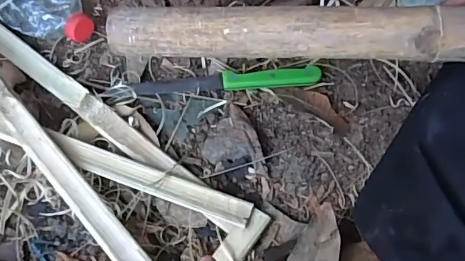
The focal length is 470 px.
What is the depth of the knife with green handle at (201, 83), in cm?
55.5
